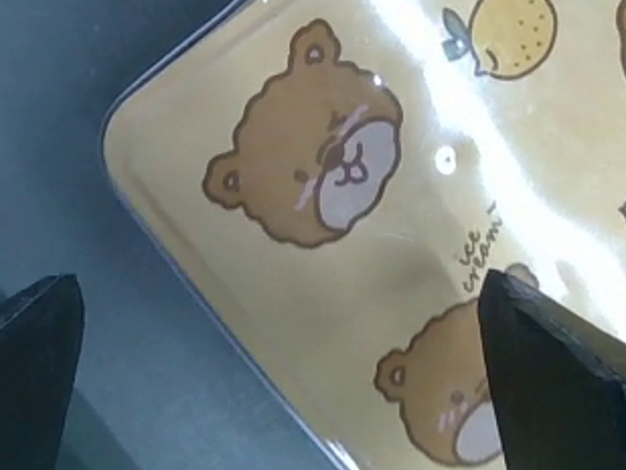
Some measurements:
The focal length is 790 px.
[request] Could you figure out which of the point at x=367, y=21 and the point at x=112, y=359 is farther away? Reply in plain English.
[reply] The point at x=112, y=359, it's more distant.
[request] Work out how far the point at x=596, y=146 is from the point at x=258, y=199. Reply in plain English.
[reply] 70 mm
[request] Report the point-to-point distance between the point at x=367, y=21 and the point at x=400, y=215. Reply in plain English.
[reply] Roughly 38 mm in a straight line.
